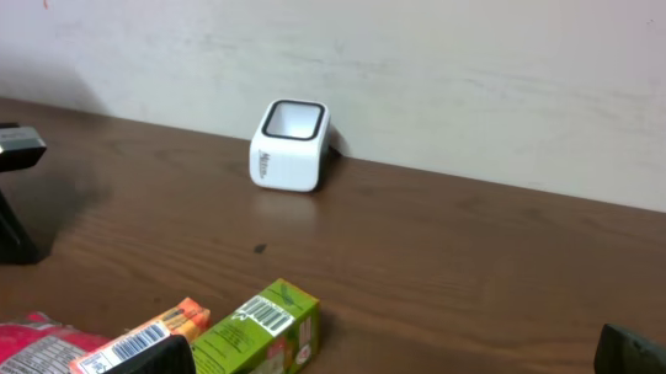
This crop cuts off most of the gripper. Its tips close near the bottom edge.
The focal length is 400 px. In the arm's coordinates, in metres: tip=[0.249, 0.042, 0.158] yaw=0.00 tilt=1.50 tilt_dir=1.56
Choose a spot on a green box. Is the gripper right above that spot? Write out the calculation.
Green box: at (255, 350)
Spot straight below the gripper: below the image
Error right in the image ≈ -0.066 m
Error up in the image ≈ 0.096 m
Image right, in the arm's axes = (cos(yaw), sin(yaw)) = (cos(0.00), sin(0.00)) = (1.000, 0.000)
Image up, in the arm's axes = (-sin(yaw), cos(yaw)) = (0.000, 1.000)
Move = error right * image right + error up * image up = -0.066 * (1.000, 0.000) + 0.096 * (0.000, 1.000) = (-0.066, 0.096) m
Goal = tip + move = (0.249, 0.042) + (-0.066, 0.096) = (0.183, 0.138) m
Distance to move = sqrt((-0.066)^2 + 0.096^2) = 0.116 m
Lined up (within 0.02 m)? 0.116 >= 0.02, so no
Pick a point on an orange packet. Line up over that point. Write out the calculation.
Orange packet: at (184, 320)
Spot straight below the gripper: below the image
Error right in the image ≈ -0.115 m
Error up in the image ≈ 0.115 m
Image right, in the arm's axes = (cos(yaw), sin(yaw)) = (cos(0.00), sin(0.00)) = (1.000, 0.000)
Image up, in the arm's axes = (-sin(yaw), cos(yaw)) = (0.000, 1.000)
Move = error right * image right + error up * image up = -0.115 * (1.000, 0.000) + 0.115 * (0.000, 1.000) = (-0.115, 0.115) m
Goal = tip + move = (0.249, 0.042) + (-0.115, 0.115) = (0.134, 0.157) m
Distance to move = sqrt((-0.115)^2 + 0.115^2) = 0.163 m
Lined up before the move (within 0.02 m)? 0.163 >= 0.02, so no
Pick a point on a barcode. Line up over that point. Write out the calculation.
Barcode: at (265, 313)
Spot straight below the gripper: below the image
Error right in the image ≈ -0.068 m
Error up in the image ≈ 0.124 m
Image right, in the arm's axes = (cos(yaw), sin(yaw)) = (cos(0.00), sin(0.00)) = (1.000, 0.000)
Image up, in the arm's axes = (-sin(yaw), cos(yaw)) = (0.000, 1.000)
Move = error right * image right + error up * image up = -0.068 * (1.000, 0.000) + 0.124 * (0.000, 1.000) = (-0.068, 0.124) m
Goal = tip + move = (0.249, 0.042) + (-0.068, 0.124) = (0.181, 0.166) m
Distance to move = sqrt((-0.068)^2 + 0.124^2) = 0.141 m
Lined up before the move (within 0.02 m)? 0.141 >= 0.02, so no
